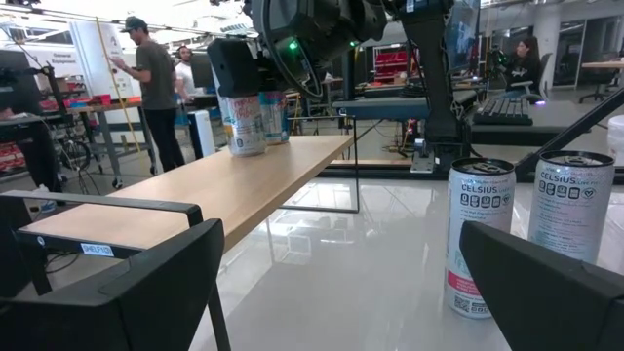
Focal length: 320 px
How far left/right must the TCP travel to sit in line with the near-edge can at (244, 128) in centimetres? Reply in plain English.
Seen from the wrist camera, the near-edge can at (244, 128) is offset from the fingertips by 11.1 centimetres left.
Does the silver canned beverage at (575, 174) lie on the left-hand or right-hand side of the gripper? Reply in plain English.
To grasp the silver canned beverage at (575, 174), the jaws have to slide right.
Determine if the end effector, advanced 29 centimetres along its pointing direction, would still be short of the silver canned beverage at (575, 174). Write 1 for yes and 0 for no.
0
How far must you still advance to be level with the near-edge can at (244, 128) in centimetres? Reply in plain English.
Measured along the approach axis, the fingertips are short of the near-edge can at (244, 128) by 34.5 centimetres.
